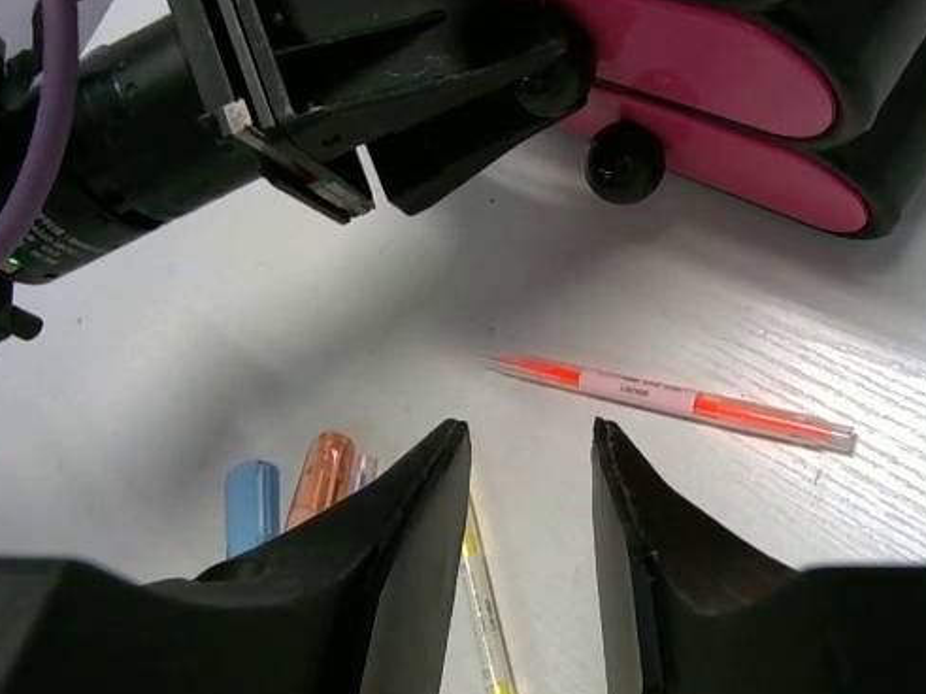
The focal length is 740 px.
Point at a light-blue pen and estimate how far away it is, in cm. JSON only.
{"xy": [251, 485], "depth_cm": 35.5}
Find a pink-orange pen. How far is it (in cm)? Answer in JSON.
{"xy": [738, 415], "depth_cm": 25.4}
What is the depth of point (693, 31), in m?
0.18
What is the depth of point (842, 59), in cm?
16.8
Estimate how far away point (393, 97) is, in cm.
20.3
